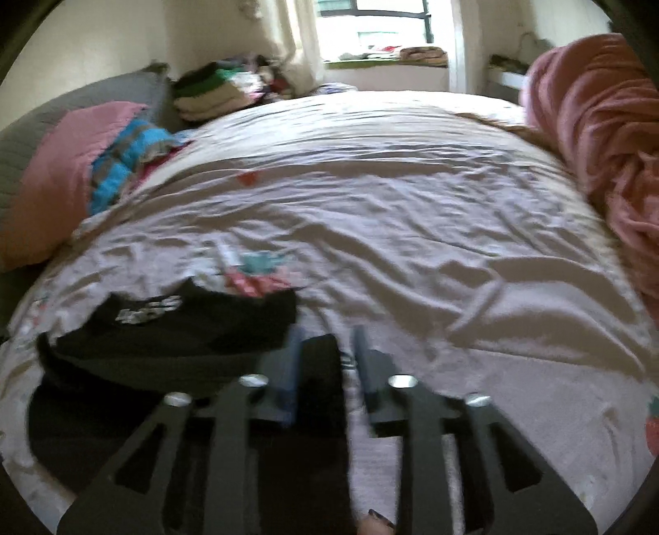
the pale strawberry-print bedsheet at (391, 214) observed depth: 29 cm.
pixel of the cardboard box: Not found.
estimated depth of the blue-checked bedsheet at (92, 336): Not found.
